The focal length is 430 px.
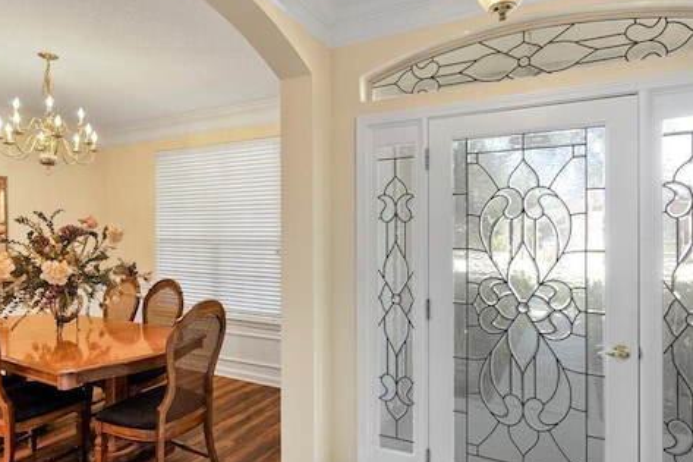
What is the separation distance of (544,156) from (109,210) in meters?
4.99

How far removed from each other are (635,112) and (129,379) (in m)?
3.49

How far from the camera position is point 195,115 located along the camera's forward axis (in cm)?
464

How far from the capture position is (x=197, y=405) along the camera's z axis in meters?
2.53

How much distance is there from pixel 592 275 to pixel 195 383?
219 centimetres

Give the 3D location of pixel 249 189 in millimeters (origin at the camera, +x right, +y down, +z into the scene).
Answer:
(-1000, -416, 4460)

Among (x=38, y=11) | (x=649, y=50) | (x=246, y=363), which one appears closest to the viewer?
(x=649, y=50)

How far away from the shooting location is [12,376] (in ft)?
10.3

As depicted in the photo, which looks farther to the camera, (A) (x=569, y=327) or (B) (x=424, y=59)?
(B) (x=424, y=59)

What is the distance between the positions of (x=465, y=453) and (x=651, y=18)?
91.2 inches

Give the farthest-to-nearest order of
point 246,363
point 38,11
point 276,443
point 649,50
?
point 246,363 > point 276,443 > point 38,11 > point 649,50

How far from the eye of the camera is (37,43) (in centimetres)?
290

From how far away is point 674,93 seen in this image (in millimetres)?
1927

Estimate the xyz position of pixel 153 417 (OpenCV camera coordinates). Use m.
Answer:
(-1.08, 1.04, 2.36)

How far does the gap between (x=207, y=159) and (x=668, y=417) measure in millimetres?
4326

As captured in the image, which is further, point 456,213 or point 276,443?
point 276,443

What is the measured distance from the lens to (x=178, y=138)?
484 centimetres

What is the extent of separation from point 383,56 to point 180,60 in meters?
1.66

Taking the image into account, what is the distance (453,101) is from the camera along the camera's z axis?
2.33m

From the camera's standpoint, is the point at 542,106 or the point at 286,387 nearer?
the point at 542,106

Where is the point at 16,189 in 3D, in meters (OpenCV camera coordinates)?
(-3.50, -0.43, 4.54)

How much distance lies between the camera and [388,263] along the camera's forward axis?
8.30 ft

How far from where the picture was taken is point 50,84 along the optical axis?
3.49 metres
